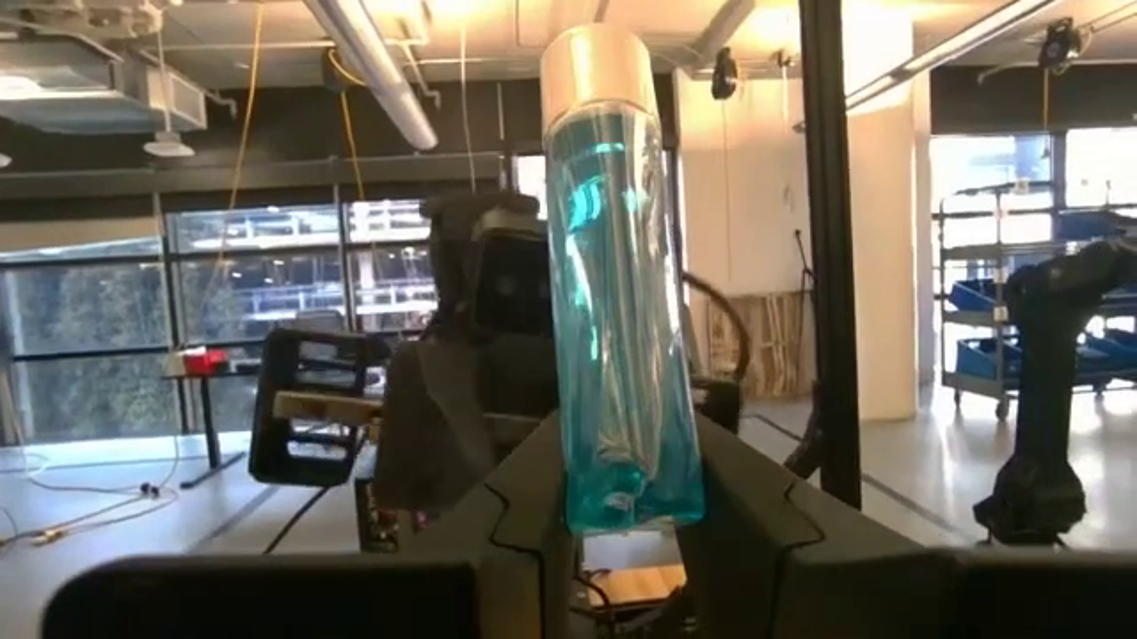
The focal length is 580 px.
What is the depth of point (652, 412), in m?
0.080
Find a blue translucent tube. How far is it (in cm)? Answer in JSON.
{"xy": [633, 469], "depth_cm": 7.8}
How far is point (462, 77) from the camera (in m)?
4.711
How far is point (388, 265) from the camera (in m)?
4.766
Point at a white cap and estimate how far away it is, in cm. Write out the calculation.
Position in the image: (594, 61)
Edge pixels: (540, 82), (649, 65)
Span in the image = sqrt((649 - 540)^2 + (82 - 65)^2) = 110 px
Physical span ≈ 2.0 cm
Distance from the camera = focal length * physical span / span in the image = 580 * 2.0 / 110 = 10.5 cm
